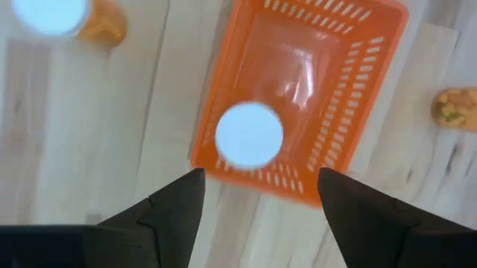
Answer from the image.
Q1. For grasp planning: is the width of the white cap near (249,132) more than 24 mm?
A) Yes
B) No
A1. A

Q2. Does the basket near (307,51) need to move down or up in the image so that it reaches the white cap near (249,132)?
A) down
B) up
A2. A

